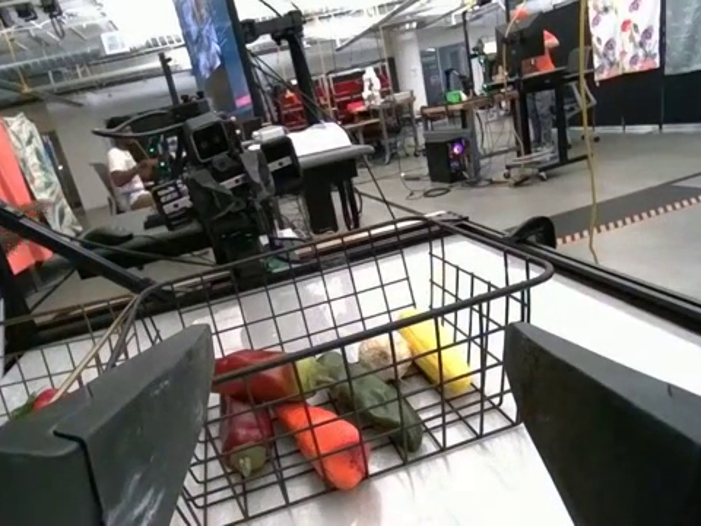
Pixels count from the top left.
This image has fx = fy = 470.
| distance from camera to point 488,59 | 199.7 in |
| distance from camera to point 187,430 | 3.5 in |
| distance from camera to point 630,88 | 228.4 in |
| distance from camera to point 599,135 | 245.4 in |
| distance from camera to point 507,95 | 189.0 in |
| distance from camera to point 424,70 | 224.3 in |
